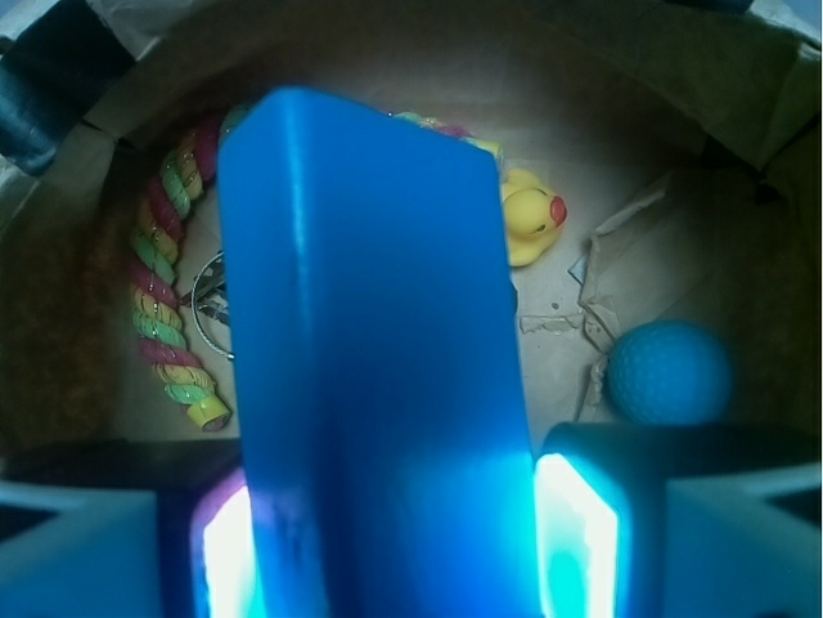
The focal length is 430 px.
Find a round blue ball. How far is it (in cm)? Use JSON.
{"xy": [670, 372], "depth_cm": 13.6}
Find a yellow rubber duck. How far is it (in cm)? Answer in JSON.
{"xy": [529, 218], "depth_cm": 14.1}
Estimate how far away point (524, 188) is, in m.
0.145
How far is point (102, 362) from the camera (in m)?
0.171
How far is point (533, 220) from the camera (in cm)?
14.2
